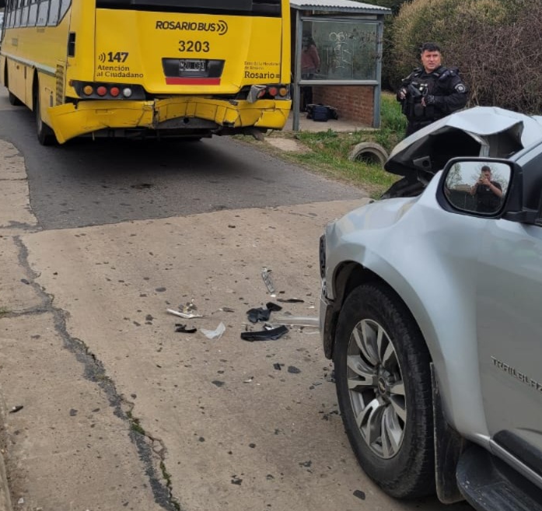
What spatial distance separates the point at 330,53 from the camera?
13.7 meters

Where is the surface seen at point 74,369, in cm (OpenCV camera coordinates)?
(-113, 65, 435)

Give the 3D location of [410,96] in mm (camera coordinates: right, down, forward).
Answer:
(1488, -1705, 7791)

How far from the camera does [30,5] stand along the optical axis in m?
12.3

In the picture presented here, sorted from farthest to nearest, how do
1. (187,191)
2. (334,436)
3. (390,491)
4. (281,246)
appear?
(187,191) > (281,246) > (334,436) > (390,491)

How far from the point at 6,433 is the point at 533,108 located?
11.6 metres

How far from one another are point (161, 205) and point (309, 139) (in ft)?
17.0

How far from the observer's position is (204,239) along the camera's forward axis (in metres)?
6.91

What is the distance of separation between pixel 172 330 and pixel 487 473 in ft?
9.07

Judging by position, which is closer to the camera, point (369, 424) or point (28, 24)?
point (369, 424)

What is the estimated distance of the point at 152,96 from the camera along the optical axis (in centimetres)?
856

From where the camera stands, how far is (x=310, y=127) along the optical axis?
45.3 ft

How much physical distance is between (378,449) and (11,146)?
9.51 m

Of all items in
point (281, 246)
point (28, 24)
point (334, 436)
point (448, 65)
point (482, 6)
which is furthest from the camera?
point (482, 6)

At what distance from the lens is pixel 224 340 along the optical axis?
4752 mm

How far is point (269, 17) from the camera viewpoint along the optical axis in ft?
29.6

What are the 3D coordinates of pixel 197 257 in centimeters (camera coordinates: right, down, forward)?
(-62, 2, 639)

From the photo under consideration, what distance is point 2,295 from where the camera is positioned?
548 cm

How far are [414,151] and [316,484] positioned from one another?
1991 millimetres

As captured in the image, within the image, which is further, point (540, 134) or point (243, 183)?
point (243, 183)

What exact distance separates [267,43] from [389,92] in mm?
12262

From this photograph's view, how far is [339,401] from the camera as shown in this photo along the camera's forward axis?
3.42m
